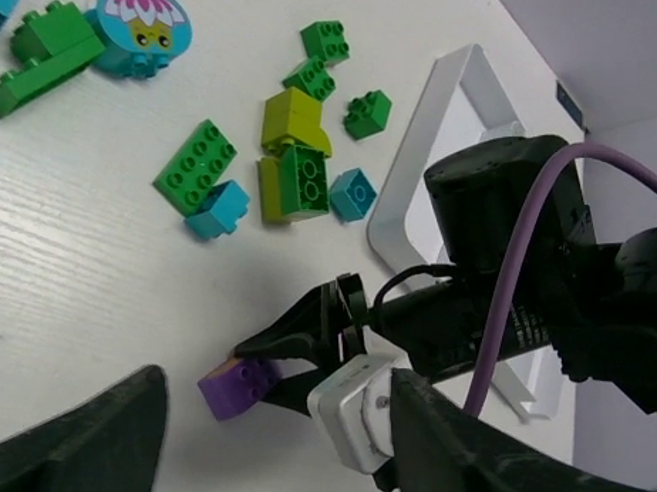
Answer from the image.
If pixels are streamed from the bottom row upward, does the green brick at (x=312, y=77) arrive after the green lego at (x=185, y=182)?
yes
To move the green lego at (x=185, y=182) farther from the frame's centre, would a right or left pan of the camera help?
right
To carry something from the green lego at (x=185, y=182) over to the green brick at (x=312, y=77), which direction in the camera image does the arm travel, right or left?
right
